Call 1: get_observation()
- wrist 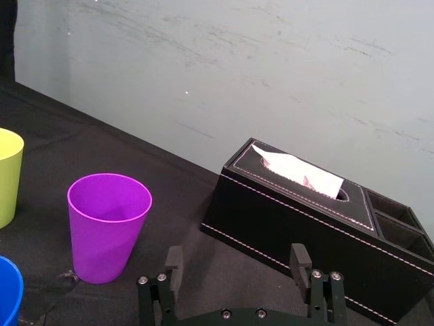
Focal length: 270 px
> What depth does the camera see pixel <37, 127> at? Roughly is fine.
Around 421 millimeters.
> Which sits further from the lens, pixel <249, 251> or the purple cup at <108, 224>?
Pixel <249, 251>.
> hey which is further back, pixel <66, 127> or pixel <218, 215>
Pixel <66, 127>.
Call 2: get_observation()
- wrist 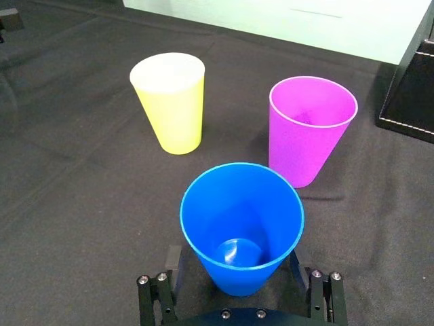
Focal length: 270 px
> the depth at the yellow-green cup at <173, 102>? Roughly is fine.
Around 216 millimeters.
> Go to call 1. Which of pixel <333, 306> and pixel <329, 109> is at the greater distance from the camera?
Pixel <329, 109>.
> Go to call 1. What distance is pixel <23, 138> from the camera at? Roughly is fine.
Around 384 millimeters.
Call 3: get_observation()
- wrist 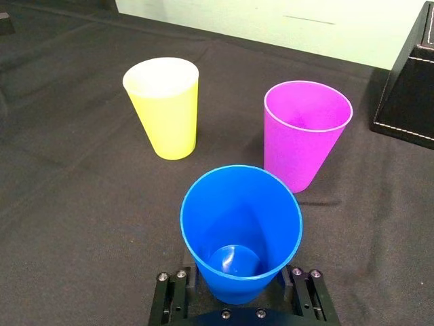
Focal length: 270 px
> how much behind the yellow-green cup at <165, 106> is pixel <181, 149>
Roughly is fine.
Around 51 millimeters.
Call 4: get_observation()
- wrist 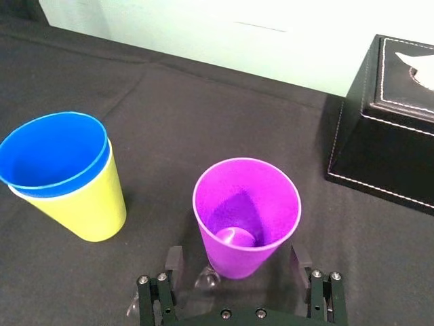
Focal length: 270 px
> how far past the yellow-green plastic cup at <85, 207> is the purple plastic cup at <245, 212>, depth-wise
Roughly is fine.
Around 44 millimeters.
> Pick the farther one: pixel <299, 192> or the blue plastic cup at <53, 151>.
Pixel <299, 192>.
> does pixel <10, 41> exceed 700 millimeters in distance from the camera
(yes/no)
No.
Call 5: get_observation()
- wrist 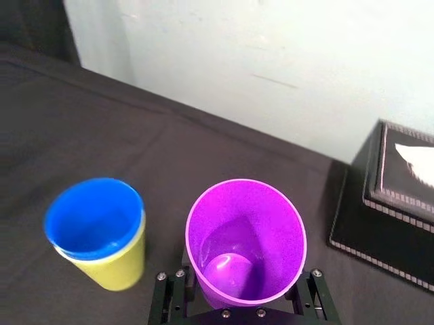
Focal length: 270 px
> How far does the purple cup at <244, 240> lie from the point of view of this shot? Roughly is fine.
Around 187 millimeters.
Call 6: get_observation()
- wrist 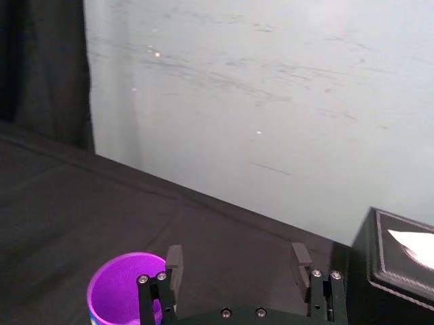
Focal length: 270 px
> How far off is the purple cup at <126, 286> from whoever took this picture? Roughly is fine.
Around 239 millimeters.
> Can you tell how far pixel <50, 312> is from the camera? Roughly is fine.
Around 277 millimeters.
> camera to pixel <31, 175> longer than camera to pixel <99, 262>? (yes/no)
Yes.
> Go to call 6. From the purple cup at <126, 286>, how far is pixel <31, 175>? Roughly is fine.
Around 366 millimeters.
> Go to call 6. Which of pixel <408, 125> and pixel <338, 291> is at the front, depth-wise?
Pixel <338, 291>.
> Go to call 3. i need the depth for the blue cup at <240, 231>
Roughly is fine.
Around 184 millimeters.
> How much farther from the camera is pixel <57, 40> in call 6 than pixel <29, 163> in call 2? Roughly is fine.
397 millimeters.
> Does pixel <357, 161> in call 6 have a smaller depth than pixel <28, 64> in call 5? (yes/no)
No.
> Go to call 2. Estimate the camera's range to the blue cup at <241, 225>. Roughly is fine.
Around 185 millimeters.
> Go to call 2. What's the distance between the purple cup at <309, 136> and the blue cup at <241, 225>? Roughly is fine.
Around 77 millimeters.
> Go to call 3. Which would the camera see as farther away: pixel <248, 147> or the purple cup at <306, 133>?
Pixel <248, 147>.
